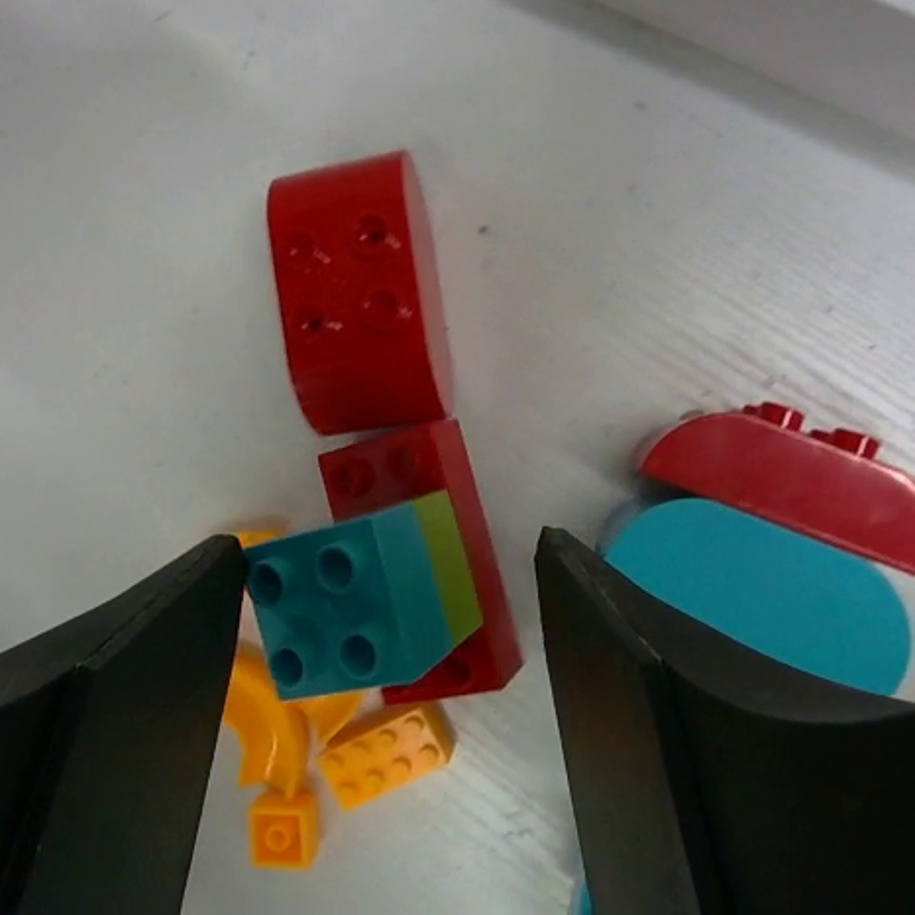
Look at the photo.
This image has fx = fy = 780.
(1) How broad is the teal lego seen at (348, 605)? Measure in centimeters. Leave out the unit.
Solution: 3.3
